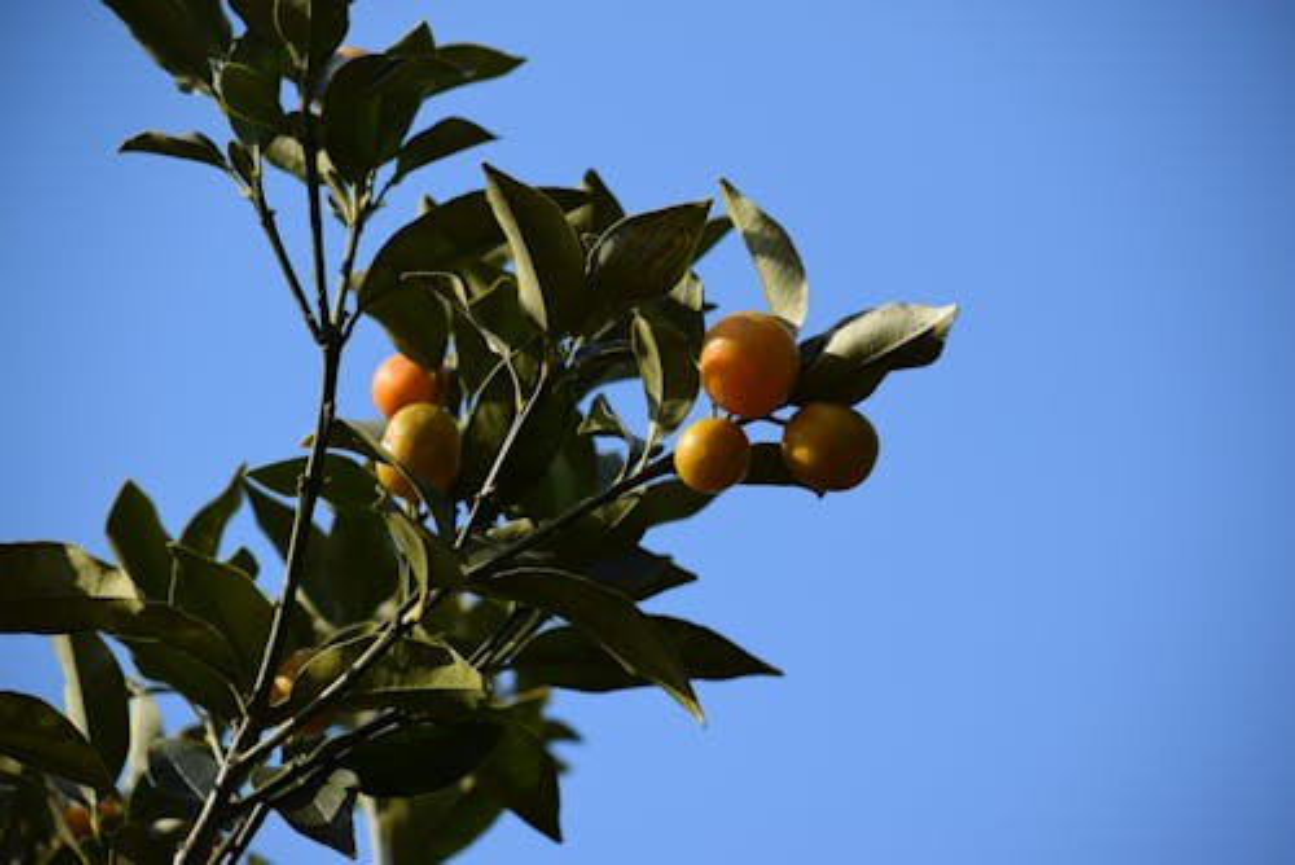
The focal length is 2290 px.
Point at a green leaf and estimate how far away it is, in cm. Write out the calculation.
Position in the image: (609, 677)
Endpoints: (514, 661), (775, 669)
Apparent span = sqrt((775 - 514)^2 + (669 - 661)^2) = 261 px
Physical span: about 9.0 cm
Distance = focal length * physical span / apparent span = 2290 * 9.0 / 261 = 79.0 cm
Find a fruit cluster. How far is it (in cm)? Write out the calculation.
Position in the image: (760, 392)
Endpoints: (700, 361), (861, 483)
Apparent span = sqrt((861 - 700)^2 + (483 - 361)^2) = 202 px
Physical span: about 6.0 cm
Distance = focal length * physical span / apparent span = 2290 * 6.0 / 202 = 68.0 cm
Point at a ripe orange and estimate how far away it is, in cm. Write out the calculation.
Position in the image: (749, 363)
Endpoints: (742, 415), (757, 314)
Apparent span = sqrt((757 - 742)^2 + (415 - 314)^2) = 102 px
Physical span: about 3.1 cm
Distance = focal length * physical span / apparent span = 2290 * 3.1 / 102 = 69.6 cm
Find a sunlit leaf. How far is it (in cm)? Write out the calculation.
Position in the image: (871, 350)
Endpoints: (793, 389), (957, 309)
Apparent span = sqrt((957 - 793)^2 + (389 - 309)^2) = 182 px
Physical span: about 5.5 cm
Distance = focal length * physical span / apparent span = 2290 * 5.5 / 182 = 69.2 cm
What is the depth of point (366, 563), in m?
0.868
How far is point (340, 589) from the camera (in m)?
0.872
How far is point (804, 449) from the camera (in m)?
0.689
